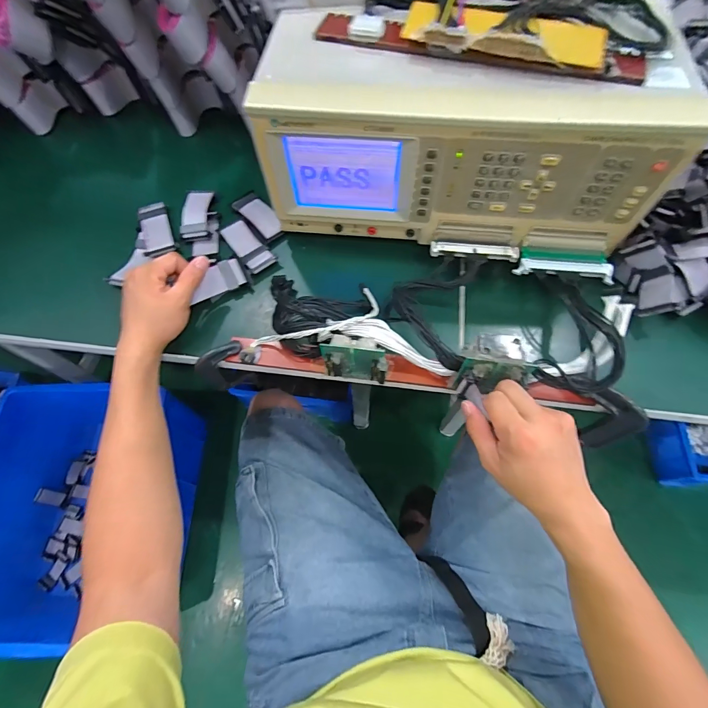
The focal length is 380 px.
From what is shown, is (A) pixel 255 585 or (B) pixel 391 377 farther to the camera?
(A) pixel 255 585

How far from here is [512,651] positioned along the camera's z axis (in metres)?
0.404

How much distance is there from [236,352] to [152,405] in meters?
0.105

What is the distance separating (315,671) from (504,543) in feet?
0.883

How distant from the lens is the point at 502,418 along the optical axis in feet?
1.074

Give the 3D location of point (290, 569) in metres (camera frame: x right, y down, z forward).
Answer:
(-0.079, 0.269, 0.468)

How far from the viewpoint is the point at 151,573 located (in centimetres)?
36.1

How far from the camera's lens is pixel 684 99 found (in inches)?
13.22

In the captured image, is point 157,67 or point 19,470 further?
point 19,470

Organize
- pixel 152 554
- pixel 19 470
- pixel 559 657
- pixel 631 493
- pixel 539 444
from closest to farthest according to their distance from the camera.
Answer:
pixel 539 444
pixel 152 554
pixel 559 657
pixel 19 470
pixel 631 493

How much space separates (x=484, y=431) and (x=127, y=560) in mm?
351

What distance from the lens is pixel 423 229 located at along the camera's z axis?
467mm

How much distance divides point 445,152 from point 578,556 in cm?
38.3

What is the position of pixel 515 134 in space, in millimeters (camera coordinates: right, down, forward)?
(149, -203, 346)

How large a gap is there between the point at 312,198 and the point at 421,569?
1.593 feet

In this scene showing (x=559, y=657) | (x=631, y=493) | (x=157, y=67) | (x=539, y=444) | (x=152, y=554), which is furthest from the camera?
(x=631, y=493)

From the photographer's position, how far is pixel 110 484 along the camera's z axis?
36.5 cm

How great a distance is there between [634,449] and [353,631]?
1.077 meters

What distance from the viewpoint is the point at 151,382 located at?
0.417m

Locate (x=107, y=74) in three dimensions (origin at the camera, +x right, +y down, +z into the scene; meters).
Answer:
(-0.409, -0.463, 0.621)

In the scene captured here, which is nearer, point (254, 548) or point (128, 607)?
point (128, 607)

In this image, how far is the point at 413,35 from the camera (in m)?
0.356

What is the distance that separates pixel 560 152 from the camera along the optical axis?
356mm
